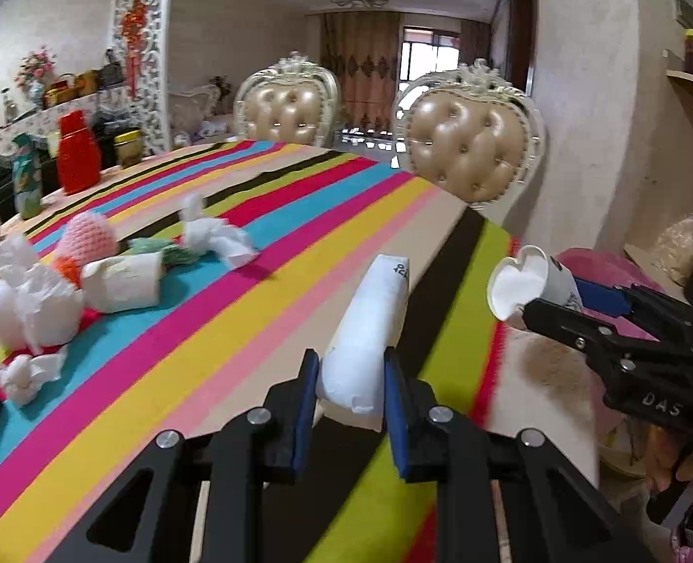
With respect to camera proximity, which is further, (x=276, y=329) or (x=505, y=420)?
(x=276, y=329)

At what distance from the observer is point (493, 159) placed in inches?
34.42

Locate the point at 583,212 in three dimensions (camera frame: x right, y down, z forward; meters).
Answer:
(0.528, -0.155, 0.518)

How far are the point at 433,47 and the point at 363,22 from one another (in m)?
1.320

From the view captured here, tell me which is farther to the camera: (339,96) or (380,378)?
(339,96)

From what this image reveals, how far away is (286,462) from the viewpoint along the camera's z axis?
0.062m

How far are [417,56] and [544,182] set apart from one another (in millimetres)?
4751

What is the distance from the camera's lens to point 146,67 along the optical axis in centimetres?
158.7

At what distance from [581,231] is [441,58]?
506.1 centimetres

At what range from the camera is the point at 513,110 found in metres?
0.799

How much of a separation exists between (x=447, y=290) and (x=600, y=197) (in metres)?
0.473

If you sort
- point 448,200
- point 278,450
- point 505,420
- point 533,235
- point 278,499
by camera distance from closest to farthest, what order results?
1. point 278,450
2. point 278,499
3. point 505,420
4. point 448,200
5. point 533,235

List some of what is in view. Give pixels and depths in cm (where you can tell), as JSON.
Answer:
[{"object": "flattened white paper cup", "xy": [369, 339], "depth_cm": 11.9}, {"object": "pink foam net", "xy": [89, 235]}, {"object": "striped tablecloth", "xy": [233, 305], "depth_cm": 26.1}]

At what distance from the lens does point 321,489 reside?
0.455 feet

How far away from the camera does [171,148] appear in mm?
1977

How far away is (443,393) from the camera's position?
0.194 metres

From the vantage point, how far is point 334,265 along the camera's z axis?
32.0 centimetres

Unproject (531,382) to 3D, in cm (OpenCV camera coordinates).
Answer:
(14.5, 7.9, 19.9)
